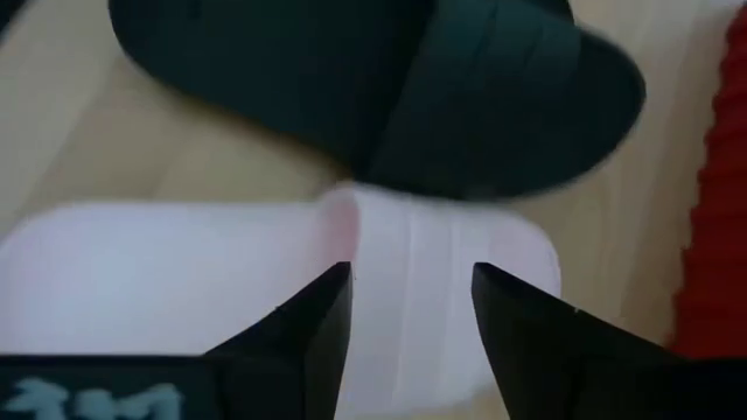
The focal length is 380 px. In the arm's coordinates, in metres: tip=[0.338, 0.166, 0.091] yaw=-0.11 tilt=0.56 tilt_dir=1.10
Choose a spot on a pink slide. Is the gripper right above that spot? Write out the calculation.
Pink slide: pixel (135, 279)
Spot straight below the gripper: (379, 275)
Offset right in the picture ≈ -0.096 m
Offset up in the picture ≈ -0.002 m
Picture right, in the arm's axes = (cos(yaw), sin(yaw)) = (cos(-0.11), sin(-0.11)) = (0.994, -0.110)
Picture up, in the arm's axes = (-sin(yaw), cos(yaw)) = (0.110, 0.994)
Move = offset right × picture right + offset up × picture up = -0.096 × (0.994, -0.110) + (-0.002) × (0.110, 0.994) = (-0.096, 0.009) m
Goal = tip + move = (0.338, 0.166) + (-0.096, 0.009) = (0.242, 0.175) m
Length of the move = √((-0.096)² + 0.009²) = 0.096 m
Lined up (within 0.02 m)? 0.096 ≥ 0.02, so no
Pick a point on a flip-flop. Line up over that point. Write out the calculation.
Flip-flop: pixel (468, 98)
Spot straight below the gripper: (379, 275)
Offset right in the picture ≈ 0.032 m
Offset up in the picture ≈ 0.069 m
Picture right, in the arm's axes = (cos(yaw), sin(yaw)) = (cos(-0.11), sin(-0.11)) = (0.994, -0.110)
Picture up, in the arm's axes = (-sin(yaw), cos(yaw)) = (0.110, 0.994)
Move = offset right × picture right + offset up × picture up = 0.032 × (0.994, -0.110) + 0.069 × (0.110, 0.994) = (0.039, 0.065) m
Goal = tip + move = (0.338, 0.166) + (0.039, 0.065) = (0.377, 0.231) m
Length of the move = √(0.039² + 0.065²) = 0.076 m
Lined up to begin with (within 0.02 m)? 0.076 ≥ 0.02, so no
